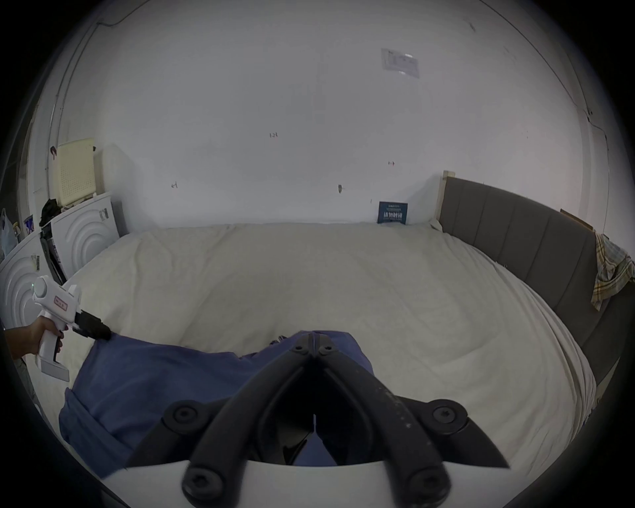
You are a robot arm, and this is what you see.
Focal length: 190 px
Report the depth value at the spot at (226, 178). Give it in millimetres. Approximately 875 mm.
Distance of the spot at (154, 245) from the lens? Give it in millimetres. 661 mm.
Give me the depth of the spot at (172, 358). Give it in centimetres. The spot at (172, 358) sits about 23.2 cm away.
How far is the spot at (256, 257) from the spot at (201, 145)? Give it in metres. Just about 0.764 m.
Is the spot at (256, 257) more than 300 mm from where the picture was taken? yes
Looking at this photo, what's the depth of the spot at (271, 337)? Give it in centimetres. I'd estimate 32.0 cm.
